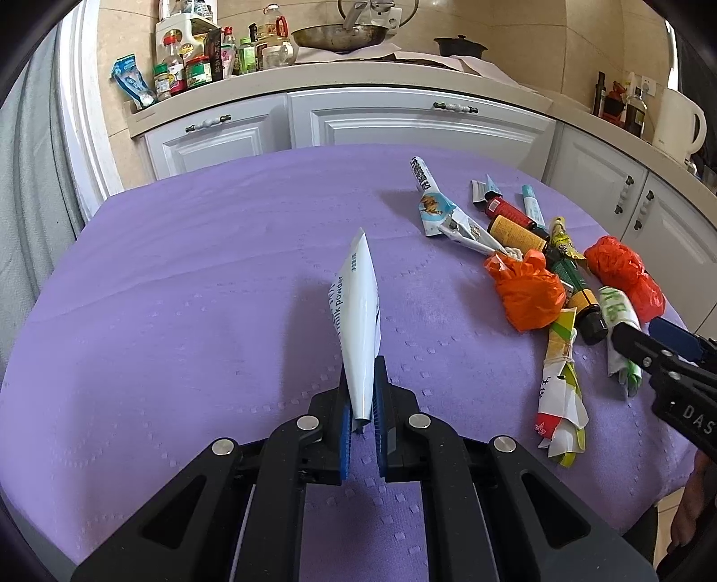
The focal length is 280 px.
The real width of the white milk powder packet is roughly 2.0 cm.
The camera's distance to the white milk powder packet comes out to 11.4 cm.
